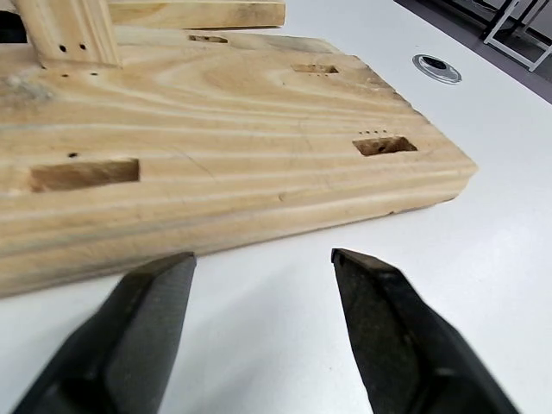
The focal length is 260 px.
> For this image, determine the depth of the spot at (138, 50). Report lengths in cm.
About 16.0cm.
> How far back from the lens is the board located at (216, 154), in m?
It's roughly 0.122m from the lens.
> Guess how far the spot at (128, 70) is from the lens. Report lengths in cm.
I'd estimate 14.5cm.
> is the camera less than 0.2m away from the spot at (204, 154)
yes
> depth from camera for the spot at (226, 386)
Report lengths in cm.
Somewhere near 10.4cm.
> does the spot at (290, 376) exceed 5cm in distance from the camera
yes
